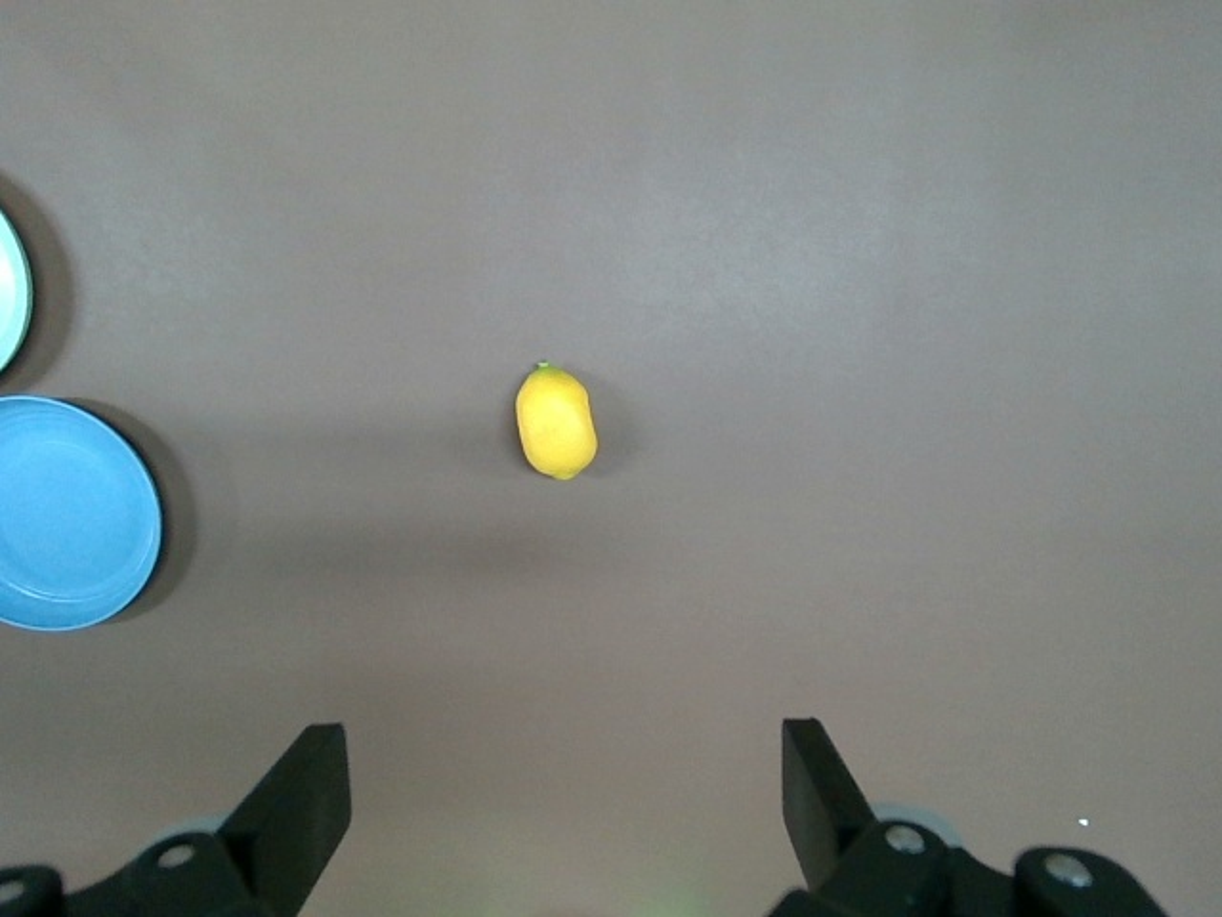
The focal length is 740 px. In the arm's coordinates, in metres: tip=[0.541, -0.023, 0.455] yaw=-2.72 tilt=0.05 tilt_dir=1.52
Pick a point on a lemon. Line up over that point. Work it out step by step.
Lemon: pixel (554, 423)
Going straight down, the gripper lands at: (610, 444)
Error right in the image ~ -0.040 m
Error up in the image ~ 0.024 m
Image right, in the arm's axes = (cos(yaw), sin(yaw)) = (cos(-2.72), sin(-2.72)) = (-0.912, -0.409)
Image up, in the arm's axes = (-sin(yaw), cos(yaw)) = (0.409, -0.912)
Move = error right * image right + error up * image up = -0.040 * (-0.912, -0.409) + 0.024 * (0.409, -0.912) = (0.046, -0.006) m
Target = tip + move = (0.541, -0.023) + (0.046, -0.006) = (0.587, -0.029) m
Length of the move = sqrt(0.046**2 + (-0.006)**2) = 0.046 m
Lined up to begin with (within 0.02 m)? 0.046 >= 0.02, so no
